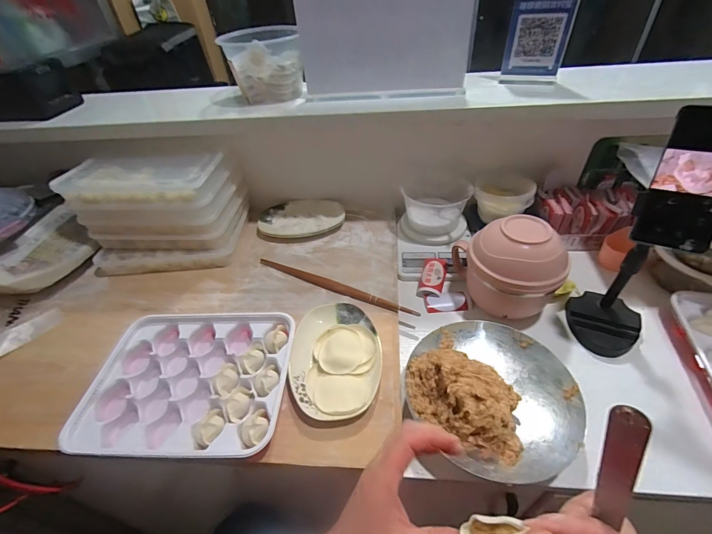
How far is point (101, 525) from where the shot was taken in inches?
30.42

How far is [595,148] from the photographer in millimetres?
702

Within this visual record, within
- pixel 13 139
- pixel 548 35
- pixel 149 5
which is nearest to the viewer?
pixel 548 35

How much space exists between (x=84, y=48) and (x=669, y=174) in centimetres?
205.9

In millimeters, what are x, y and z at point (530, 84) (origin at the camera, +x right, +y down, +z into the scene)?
(328, -341, 639)

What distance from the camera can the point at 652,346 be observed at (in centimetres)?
53.4

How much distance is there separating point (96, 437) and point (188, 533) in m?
0.706

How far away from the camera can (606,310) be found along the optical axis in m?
0.566

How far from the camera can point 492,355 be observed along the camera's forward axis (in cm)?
51.5

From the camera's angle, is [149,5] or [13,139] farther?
[149,5]

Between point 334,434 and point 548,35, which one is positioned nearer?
point 334,434

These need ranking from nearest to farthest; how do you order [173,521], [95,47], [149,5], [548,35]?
[548,35] < [173,521] < [95,47] < [149,5]

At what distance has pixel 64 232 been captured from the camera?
729 millimetres

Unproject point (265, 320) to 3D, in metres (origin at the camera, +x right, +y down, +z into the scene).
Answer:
(-0.149, 0.088, 0.563)

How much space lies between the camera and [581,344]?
1.788 ft

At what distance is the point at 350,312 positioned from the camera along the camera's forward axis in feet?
1.913

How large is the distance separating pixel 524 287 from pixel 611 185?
41.3 centimetres

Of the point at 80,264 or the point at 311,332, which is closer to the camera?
the point at 311,332

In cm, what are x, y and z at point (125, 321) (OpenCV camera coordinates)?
(-43.3, 10.2, 64.0)

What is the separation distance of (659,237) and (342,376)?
1.440 feet

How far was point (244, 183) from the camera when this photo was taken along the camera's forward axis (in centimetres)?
79.7

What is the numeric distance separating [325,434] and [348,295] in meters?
0.247

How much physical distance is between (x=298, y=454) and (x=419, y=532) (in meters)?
0.231
